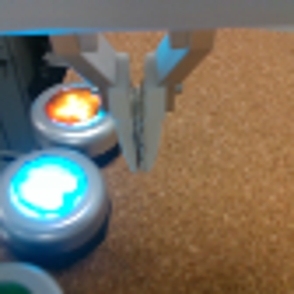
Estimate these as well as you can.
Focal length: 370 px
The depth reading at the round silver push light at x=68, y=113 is 10.5 inches.
